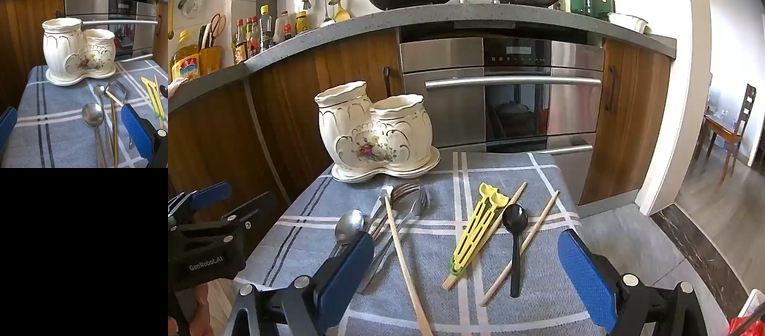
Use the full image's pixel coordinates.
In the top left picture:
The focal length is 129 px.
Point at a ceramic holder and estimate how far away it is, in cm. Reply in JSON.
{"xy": [78, 50], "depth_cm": 26.4}
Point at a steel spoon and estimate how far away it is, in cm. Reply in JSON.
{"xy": [93, 121], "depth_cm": 22.2}
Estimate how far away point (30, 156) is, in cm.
16.9
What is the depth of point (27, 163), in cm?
15.8
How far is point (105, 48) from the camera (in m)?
0.277
